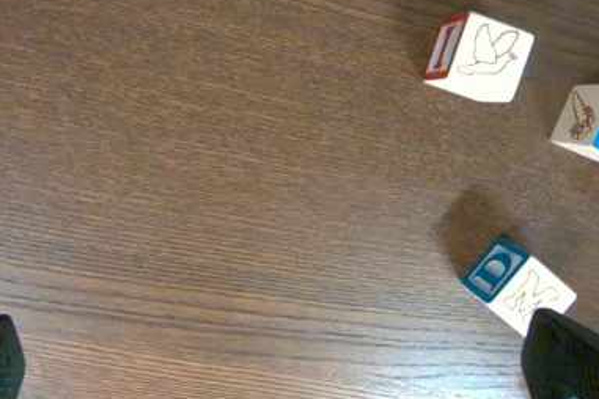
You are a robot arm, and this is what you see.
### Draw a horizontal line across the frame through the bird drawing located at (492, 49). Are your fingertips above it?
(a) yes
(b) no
b

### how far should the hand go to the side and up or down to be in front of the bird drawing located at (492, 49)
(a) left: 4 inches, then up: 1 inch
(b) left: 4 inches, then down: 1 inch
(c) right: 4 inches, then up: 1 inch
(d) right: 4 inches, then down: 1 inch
c

